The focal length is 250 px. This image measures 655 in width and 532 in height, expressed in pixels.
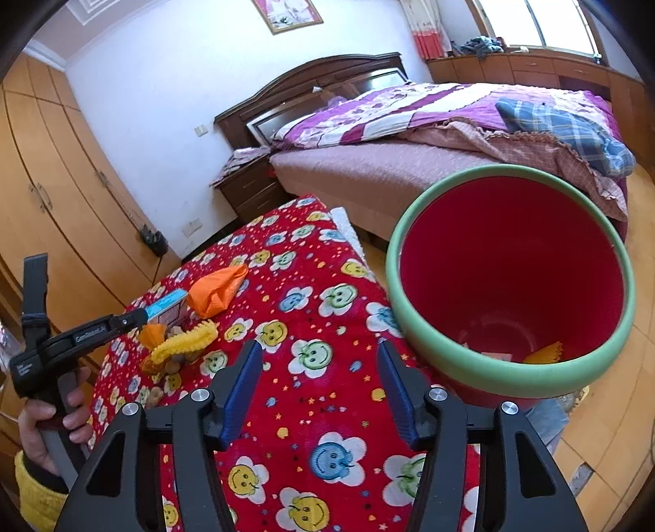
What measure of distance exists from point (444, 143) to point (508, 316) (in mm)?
558

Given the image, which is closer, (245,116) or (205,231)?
(245,116)

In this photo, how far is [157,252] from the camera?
1504 millimetres

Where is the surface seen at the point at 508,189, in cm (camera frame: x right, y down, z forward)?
(21.2, -10.3, 21.6)

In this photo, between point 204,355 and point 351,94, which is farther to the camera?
point 351,94

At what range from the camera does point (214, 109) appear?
1569mm

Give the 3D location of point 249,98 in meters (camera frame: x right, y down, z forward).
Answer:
(-0.603, -1.501, 1.634)

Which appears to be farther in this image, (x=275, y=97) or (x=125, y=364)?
(x=275, y=97)

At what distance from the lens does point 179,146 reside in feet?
5.190

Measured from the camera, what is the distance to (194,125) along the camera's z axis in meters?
1.560

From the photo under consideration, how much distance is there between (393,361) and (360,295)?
0.120 m

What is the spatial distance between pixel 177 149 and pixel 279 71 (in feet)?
3.616

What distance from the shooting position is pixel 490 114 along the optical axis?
55.9cm

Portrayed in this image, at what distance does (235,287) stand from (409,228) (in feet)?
0.738

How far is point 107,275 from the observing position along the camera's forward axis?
82.3 centimetres

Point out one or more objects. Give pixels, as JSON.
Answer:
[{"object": "wooden floor", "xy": [614, 417]}]

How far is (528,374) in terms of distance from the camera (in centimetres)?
9.3

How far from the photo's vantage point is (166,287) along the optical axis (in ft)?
1.546
